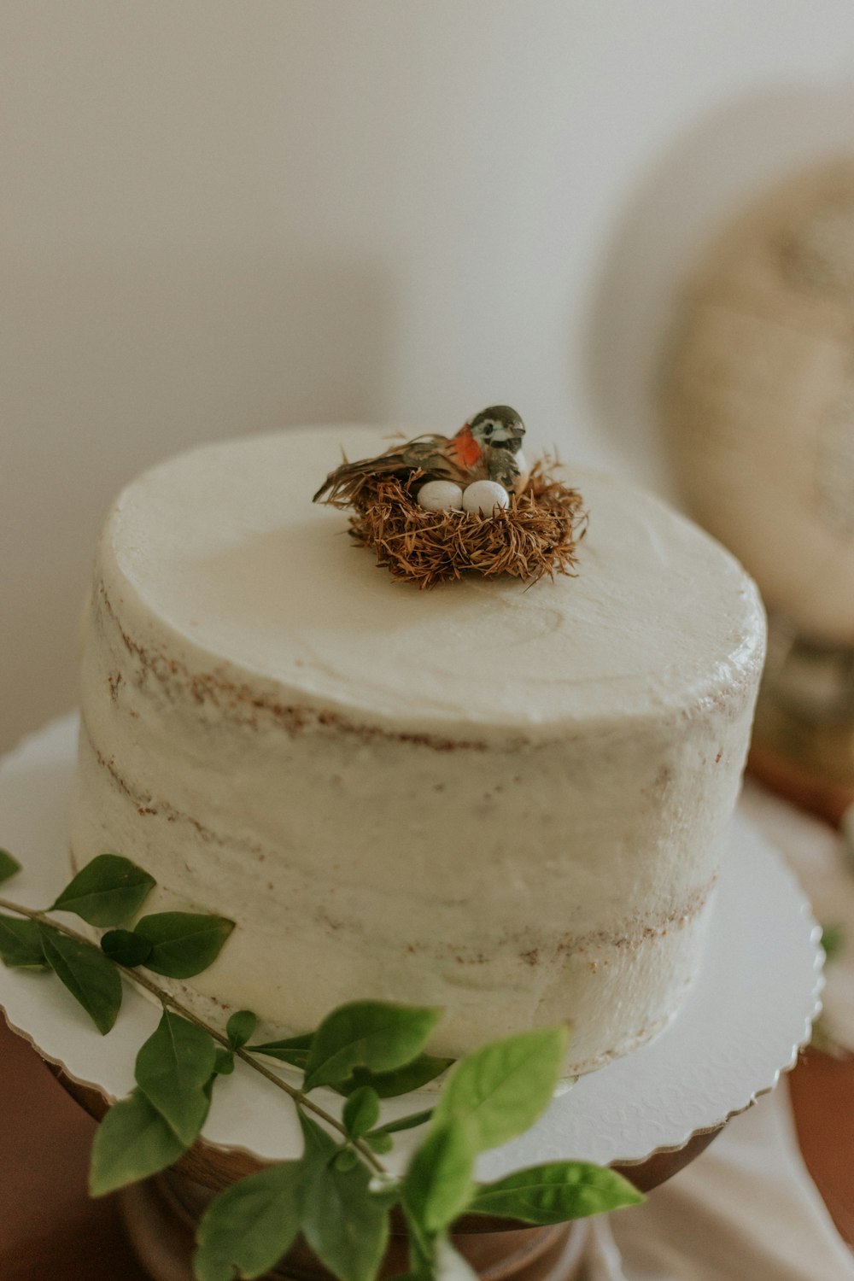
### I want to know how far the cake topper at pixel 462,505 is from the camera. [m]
0.498 m from the camera.

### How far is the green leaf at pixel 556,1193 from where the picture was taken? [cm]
Roughly 42.9 cm from the viewpoint.

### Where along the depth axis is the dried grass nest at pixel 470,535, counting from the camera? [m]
The dried grass nest at pixel 470,535 sits about 0.493 m away.

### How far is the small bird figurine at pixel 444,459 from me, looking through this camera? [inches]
It's about 20.1 in away.

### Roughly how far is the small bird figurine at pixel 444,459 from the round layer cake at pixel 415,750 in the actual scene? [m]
Roughly 0.102 m in a straight line.

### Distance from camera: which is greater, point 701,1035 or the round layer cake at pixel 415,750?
Point 701,1035 is the farther one.

